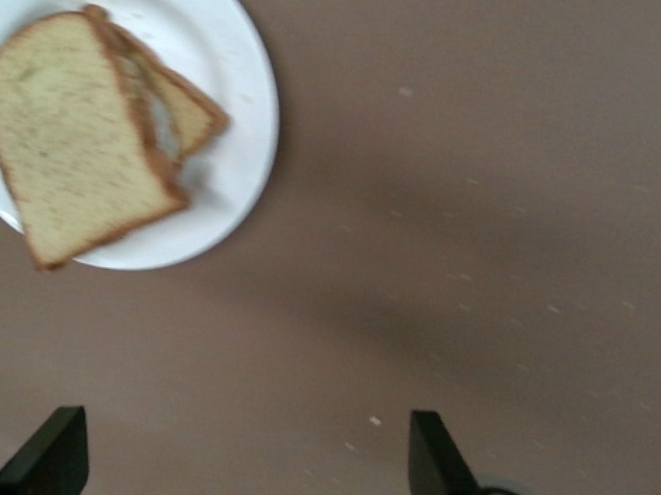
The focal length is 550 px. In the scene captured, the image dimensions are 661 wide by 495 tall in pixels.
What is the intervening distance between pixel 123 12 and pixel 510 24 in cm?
24.6

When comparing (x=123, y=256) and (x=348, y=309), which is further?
(x=348, y=309)

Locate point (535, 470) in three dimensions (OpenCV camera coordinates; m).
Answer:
(0.179, 0.196, 0.503)

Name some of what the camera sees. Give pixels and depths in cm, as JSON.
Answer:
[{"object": "plate", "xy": [215, 38], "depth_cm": 32.9}]

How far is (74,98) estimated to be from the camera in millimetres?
313

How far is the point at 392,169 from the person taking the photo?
39.1 cm

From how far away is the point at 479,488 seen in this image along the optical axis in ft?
0.387

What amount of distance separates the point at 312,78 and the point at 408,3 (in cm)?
7.7

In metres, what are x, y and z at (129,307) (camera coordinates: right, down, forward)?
(-0.165, 0.049, 0.438)

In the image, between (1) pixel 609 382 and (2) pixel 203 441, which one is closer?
(1) pixel 609 382

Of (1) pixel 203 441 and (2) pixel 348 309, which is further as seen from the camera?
(1) pixel 203 441

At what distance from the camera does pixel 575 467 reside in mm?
500

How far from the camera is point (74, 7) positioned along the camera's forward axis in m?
0.325

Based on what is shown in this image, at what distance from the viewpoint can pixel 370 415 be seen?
480mm

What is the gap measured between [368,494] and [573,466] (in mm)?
182

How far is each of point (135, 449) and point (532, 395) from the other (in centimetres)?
35.4

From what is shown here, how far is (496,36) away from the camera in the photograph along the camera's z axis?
1.163ft

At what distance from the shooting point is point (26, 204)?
0.340m
